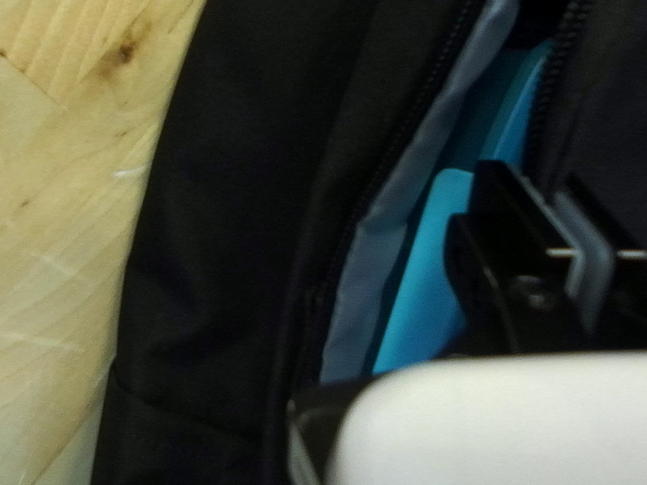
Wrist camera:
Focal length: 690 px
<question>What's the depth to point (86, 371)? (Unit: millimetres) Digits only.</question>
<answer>240</answer>
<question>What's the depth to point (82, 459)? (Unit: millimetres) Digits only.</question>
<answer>251</answer>
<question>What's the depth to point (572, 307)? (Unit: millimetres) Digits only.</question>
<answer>117</answer>
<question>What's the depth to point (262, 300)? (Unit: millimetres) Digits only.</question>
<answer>225</answer>
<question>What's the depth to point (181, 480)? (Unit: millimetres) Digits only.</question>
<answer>235</answer>
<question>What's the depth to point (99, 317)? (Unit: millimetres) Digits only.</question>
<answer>236</answer>
